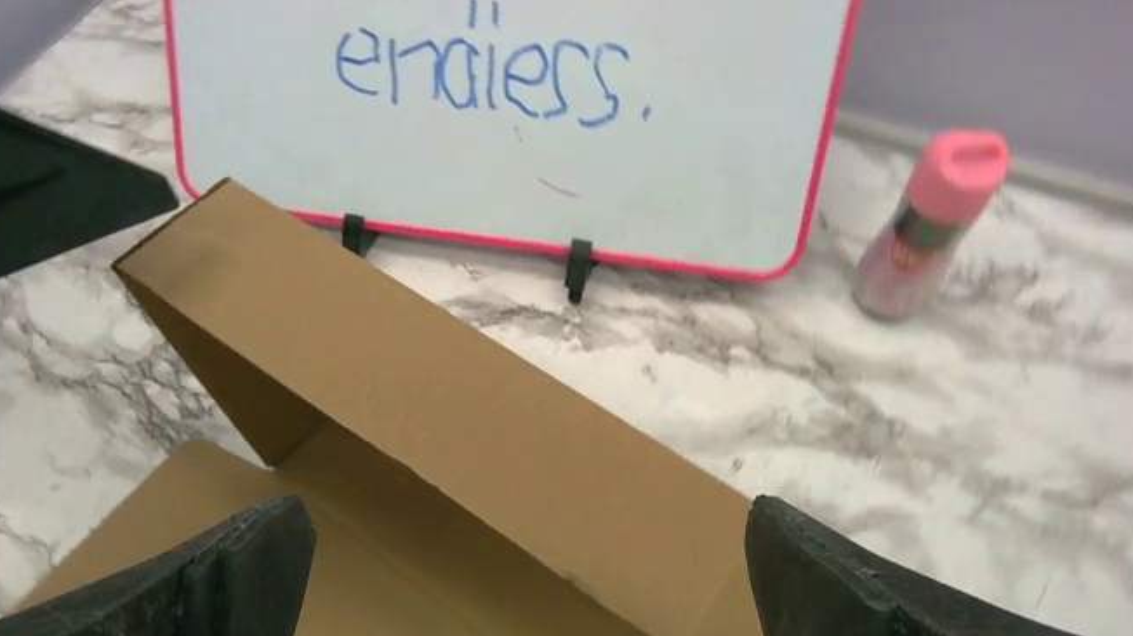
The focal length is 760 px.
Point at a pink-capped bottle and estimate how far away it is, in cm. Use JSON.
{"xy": [960, 174], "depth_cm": 38.3}
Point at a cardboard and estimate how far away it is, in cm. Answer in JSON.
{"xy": [529, 629], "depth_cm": 40.4}
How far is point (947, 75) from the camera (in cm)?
52.4
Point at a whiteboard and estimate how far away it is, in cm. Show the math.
Location: (518, 122)
Edges: (176, 138), (828, 138)
Span in the image = 828 − 176 = 652 px
Real span ≈ 41.8 cm
Distance from the camera = focal length × real span / span in the image = 760 × 41.8 / 652 = 48.7 cm
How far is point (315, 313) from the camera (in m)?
0.27
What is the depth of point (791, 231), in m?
0.46
